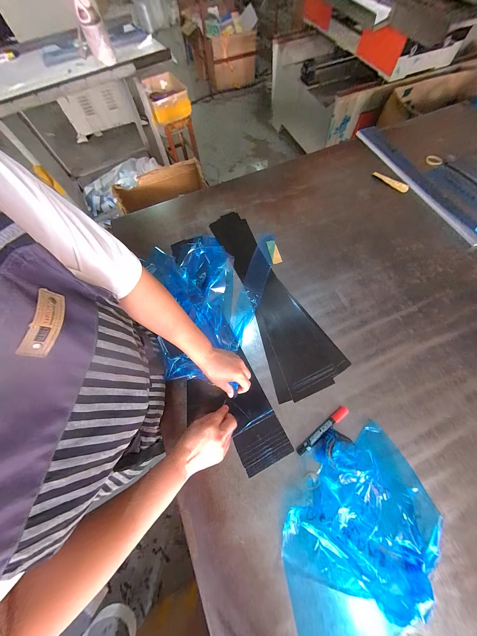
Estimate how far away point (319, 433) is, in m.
0.414
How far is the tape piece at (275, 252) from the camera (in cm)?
59.4
